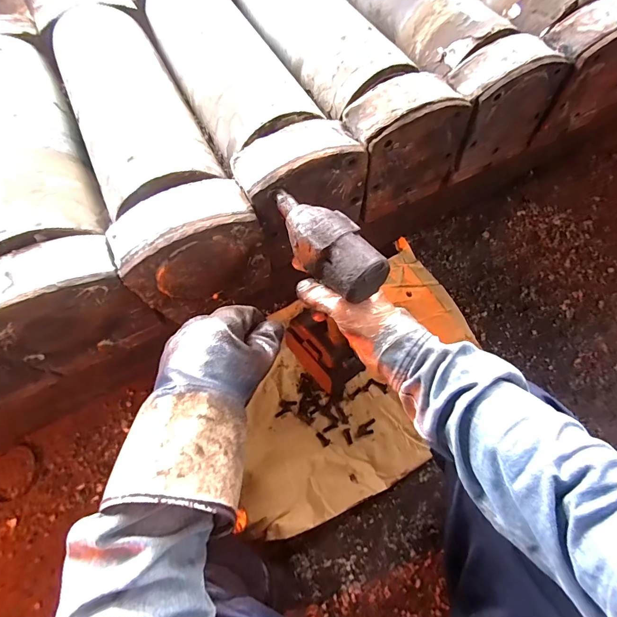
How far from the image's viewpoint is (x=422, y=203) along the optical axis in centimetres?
91.2

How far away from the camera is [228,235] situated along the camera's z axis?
0.418 meters

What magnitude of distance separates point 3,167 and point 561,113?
792 mm

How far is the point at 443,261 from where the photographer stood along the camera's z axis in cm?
90.1

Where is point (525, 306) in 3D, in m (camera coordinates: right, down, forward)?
(0.514, -0.005, 0.843)

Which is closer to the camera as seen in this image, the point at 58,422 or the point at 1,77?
the point at 1,77

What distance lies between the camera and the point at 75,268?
1.319ft

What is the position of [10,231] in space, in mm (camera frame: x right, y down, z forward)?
(-316, -83, 406)

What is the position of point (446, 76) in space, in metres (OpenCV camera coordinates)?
(0.193, -0.324, 0.486)

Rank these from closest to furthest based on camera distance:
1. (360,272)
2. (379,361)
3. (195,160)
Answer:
(360,272) < (379,361) < (195,160)

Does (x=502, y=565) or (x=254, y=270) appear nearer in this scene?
(x=502, y=565)

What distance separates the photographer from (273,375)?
802mm

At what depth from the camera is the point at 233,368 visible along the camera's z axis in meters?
0.320

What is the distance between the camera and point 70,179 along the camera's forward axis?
465 mm

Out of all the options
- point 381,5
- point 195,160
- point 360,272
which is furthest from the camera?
point 381,5

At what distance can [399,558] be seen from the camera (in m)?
0.690

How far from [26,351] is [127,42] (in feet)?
1.613

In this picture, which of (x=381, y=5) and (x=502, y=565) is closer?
(x=502, y=565)

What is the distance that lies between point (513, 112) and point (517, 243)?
1.597 ft

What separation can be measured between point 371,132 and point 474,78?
0.171 metres

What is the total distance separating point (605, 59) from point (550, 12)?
0.108m

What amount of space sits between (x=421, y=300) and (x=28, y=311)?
0.702 m

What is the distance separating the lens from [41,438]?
0.796 m
